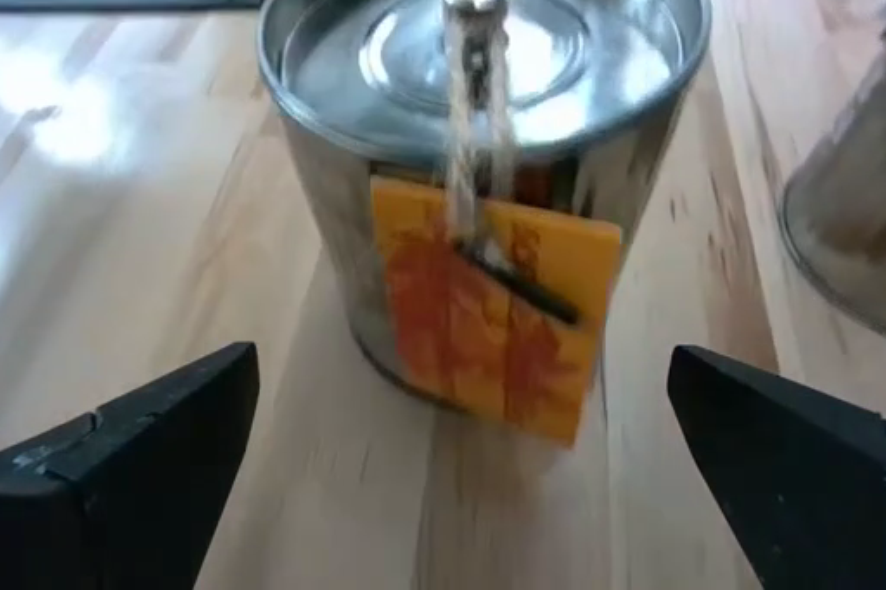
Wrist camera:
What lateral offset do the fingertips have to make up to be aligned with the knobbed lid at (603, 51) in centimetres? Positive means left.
-2
